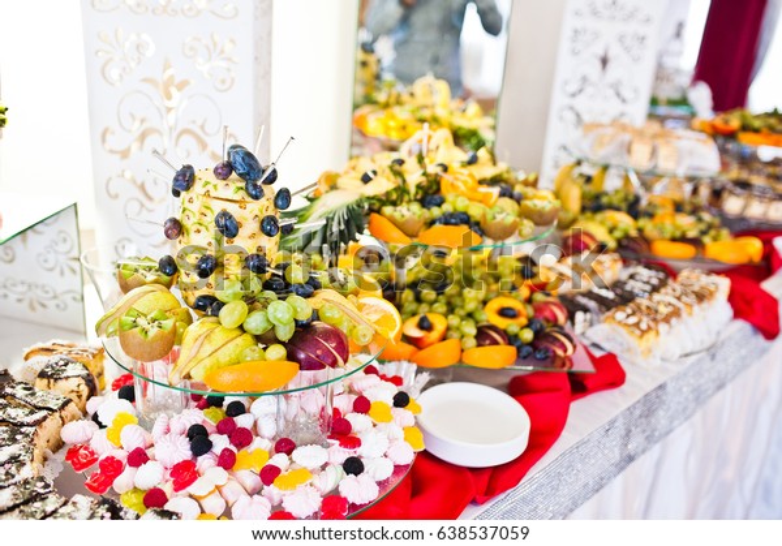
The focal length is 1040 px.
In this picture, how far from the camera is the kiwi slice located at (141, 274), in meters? ~1.094 m.
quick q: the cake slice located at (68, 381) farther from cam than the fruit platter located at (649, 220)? No.
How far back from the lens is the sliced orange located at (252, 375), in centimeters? ~99.9 cm.
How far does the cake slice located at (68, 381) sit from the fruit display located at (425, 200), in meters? ~0.521 m.
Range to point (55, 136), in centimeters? ~170.4 cm.
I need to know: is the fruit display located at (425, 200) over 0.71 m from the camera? Yes.
